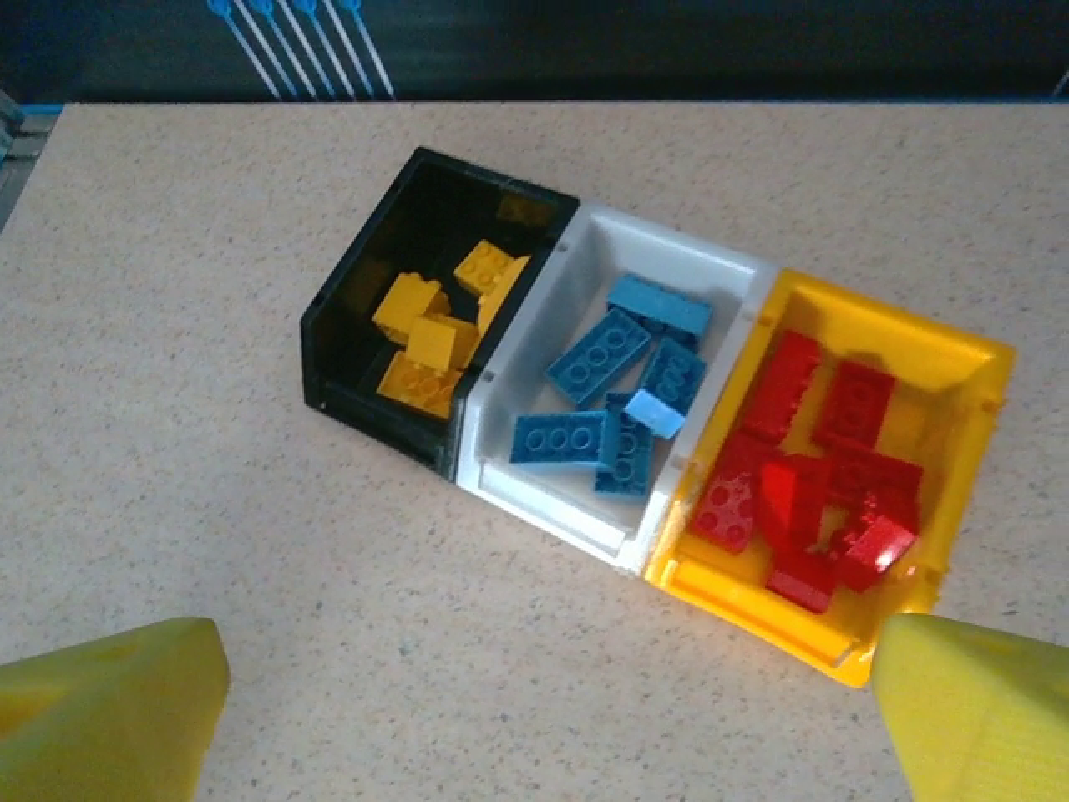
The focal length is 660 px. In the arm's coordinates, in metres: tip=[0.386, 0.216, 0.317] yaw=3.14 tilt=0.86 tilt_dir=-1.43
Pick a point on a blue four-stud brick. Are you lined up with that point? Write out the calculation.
Blue four-stud brick: pixel (585, 371)
Spot straight below the gripper: (631, 671)
Offset right in the picture ≈ -0.017 m
Offset up in the picture ≈ 0.175 m
Picture right, in the arm's axes = (cos(yaw), sin(yaw)) = (cos(3.14), sin(3.14)) = (-1.000, 0.002)
Picture up, in the arm's axes = (-sin(yaw), cos(yaw)) = (-0.002, -1.000)
Move = offset right * picture right + offset up * picture up = -0.017 * (-1.000, 0.002) + 0.175 * (-0.002, -1.000) = (0.017, -0.175) m
Target = tip + move = (0.386, 0.216) + (0.017, -0.175) = (0.403, 0.041) m
Distance to move = sqrt(0.017^2 + (-0.175)^2) = 0.176 m
Lined up (within 0.02 m)? 0.176 >= 0.02, so no
